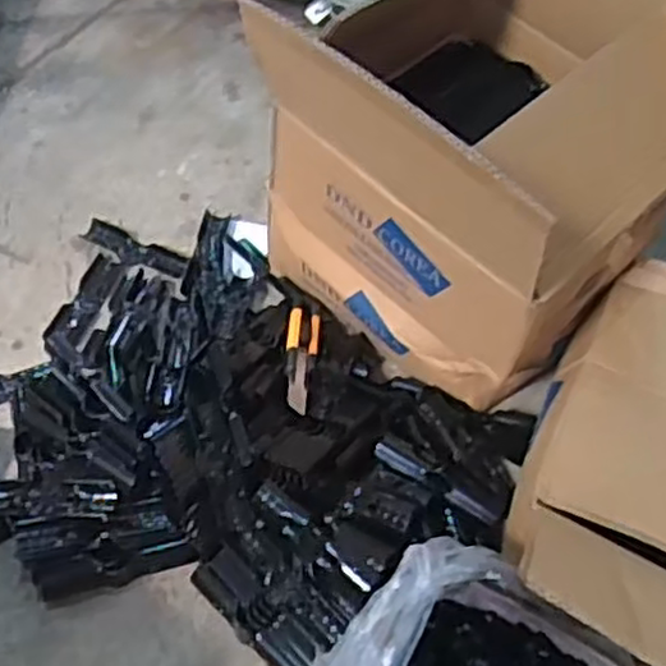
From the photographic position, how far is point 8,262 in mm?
1008

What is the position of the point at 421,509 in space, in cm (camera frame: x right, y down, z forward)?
(7.9, 15.7, 80.4)

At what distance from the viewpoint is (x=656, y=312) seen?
86.1 centimetres

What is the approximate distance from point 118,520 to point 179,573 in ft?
0.24

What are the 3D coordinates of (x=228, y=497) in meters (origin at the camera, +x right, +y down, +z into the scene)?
(-0.094, 0.147, 0.807)

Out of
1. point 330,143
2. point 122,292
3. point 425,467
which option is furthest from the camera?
point 122,292

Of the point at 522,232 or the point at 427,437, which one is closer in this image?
the point at 522,232

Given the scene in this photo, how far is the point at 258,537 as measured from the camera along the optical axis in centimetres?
79.6

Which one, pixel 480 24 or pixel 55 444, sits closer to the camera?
pixel 55 444

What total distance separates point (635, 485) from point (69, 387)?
51.3 cm

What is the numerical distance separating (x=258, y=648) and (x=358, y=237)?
37.3 cm

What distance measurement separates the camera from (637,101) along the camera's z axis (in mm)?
771

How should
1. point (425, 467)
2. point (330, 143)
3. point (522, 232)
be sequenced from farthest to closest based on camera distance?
point (425, 467)
point (330, 143)
point (522, 232)

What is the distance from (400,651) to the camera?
0.64 metres

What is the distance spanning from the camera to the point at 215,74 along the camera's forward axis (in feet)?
4.02

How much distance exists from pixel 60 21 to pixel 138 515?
801 millimetres

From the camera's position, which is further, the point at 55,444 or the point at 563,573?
the point at 55,444

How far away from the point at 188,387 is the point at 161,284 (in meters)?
0.17

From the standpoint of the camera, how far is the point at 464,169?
0.62 metres

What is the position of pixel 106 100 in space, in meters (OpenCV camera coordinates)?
(-0.299, -0.308, 1.183)

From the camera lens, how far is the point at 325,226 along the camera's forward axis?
2.851 feet

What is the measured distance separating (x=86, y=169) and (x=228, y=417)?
445mm

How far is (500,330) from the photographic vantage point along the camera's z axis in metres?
0.76
